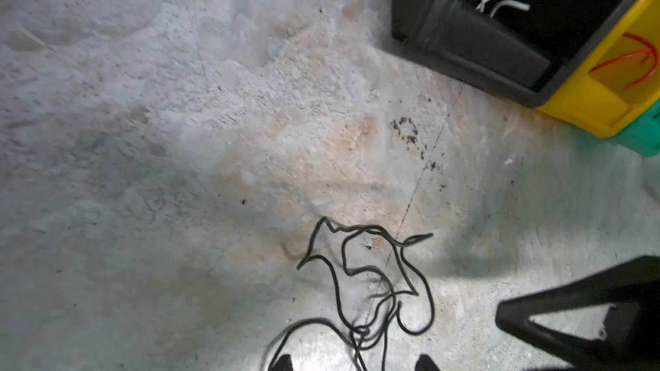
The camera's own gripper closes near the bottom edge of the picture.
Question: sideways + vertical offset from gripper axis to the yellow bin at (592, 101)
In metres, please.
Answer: 0.184 metres right and 0.072 metres up

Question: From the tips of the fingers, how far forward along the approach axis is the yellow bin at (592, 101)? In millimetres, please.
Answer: 150 millimetres

